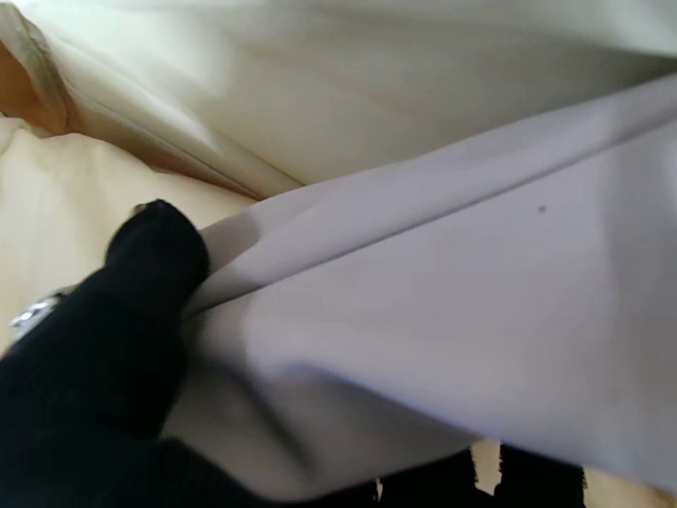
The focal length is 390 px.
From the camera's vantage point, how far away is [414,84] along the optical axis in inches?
4.23

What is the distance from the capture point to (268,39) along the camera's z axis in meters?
0.119

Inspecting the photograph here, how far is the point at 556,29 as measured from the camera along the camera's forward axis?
7.5 cm

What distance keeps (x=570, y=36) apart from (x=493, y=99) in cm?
2.5

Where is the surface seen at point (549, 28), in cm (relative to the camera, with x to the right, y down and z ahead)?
(4.2, -4.5, 7.6)

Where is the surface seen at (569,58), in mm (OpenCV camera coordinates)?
(48, -41, 79)

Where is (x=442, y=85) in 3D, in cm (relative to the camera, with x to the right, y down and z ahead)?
(2.8, -4.5, 10.3)

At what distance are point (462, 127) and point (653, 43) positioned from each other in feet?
0.164

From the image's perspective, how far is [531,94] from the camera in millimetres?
92

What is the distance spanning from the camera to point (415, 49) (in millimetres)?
96

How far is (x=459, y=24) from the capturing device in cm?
8.4

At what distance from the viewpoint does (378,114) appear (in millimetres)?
128

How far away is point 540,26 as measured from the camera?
7.6 cm

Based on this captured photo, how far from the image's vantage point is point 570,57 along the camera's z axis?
0.259 feet
